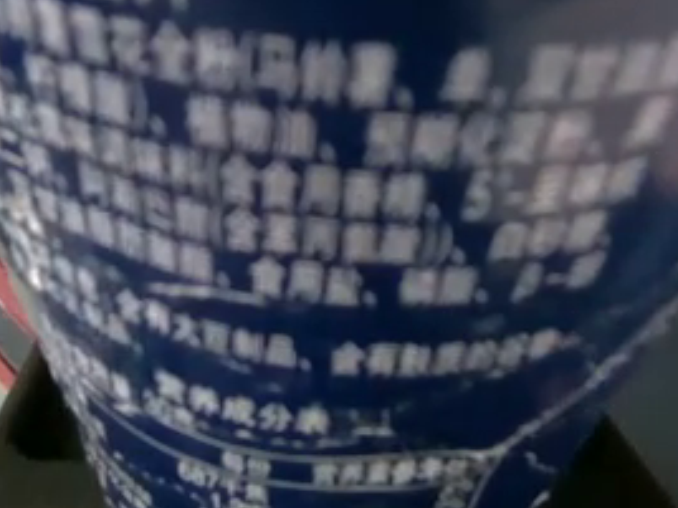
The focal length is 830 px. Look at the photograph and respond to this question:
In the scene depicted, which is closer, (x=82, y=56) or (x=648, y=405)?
(x=82, y=56)

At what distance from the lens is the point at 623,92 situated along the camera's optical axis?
0.139 feet

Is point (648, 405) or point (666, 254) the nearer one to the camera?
point (666, 254)

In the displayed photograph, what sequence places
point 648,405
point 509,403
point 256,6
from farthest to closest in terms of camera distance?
point 648,405 → point 509,403 → point 256,6

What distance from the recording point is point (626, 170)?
0.151 ft

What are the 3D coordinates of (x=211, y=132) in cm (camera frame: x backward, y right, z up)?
(-4.2, -0.7, 0.6)

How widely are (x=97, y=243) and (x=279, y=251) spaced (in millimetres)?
12

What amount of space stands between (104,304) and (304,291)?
0.01 m

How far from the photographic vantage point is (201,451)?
6.2 cm

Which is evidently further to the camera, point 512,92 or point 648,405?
point 648,405

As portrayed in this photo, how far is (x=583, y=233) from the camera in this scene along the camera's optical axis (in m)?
0.05

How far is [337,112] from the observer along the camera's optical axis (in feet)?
0.13

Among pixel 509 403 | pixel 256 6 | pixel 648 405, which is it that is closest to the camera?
pixel 256 6

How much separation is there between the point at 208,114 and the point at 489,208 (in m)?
0.02

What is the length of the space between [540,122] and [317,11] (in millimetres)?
12

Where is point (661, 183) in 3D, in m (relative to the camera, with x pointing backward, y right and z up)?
(-0.048, 0.017, 0.004)

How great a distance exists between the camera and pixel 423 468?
0.211 feet

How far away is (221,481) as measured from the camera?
0.211ft

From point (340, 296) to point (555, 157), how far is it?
1.4cm

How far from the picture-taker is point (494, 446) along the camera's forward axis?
0.06m

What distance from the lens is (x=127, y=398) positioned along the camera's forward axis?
60 millimetres

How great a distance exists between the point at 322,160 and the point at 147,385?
24mm

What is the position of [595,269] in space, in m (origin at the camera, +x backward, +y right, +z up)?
(-0.051, 0.014, -0.001)
